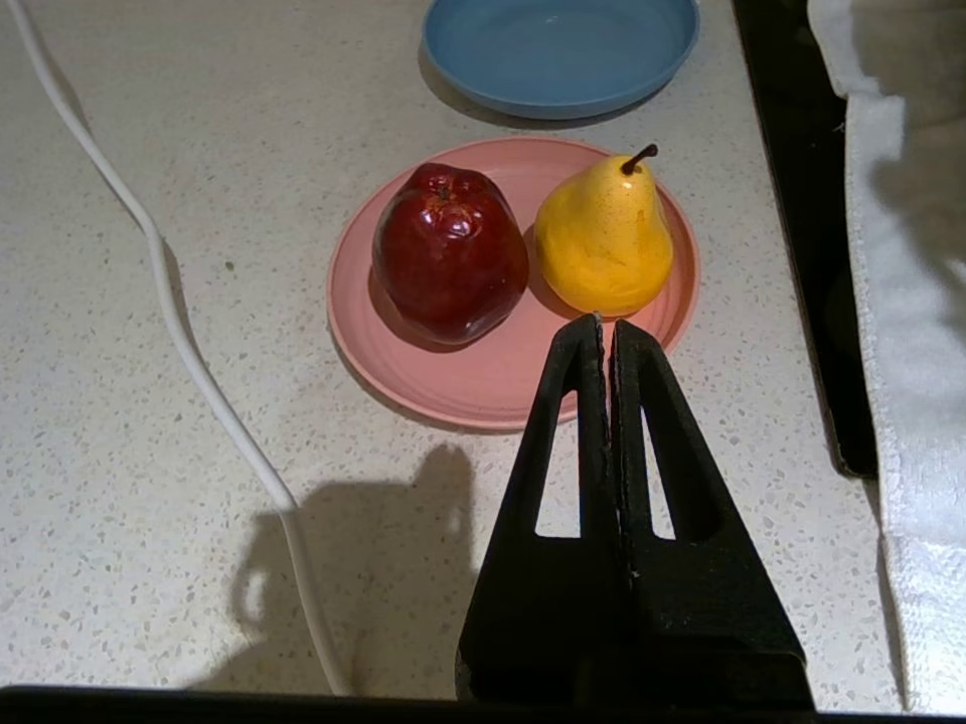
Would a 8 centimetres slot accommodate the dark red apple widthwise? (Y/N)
Y
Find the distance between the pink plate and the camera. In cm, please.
About 32.5 centimetres
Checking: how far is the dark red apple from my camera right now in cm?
About 28.0 centimetres
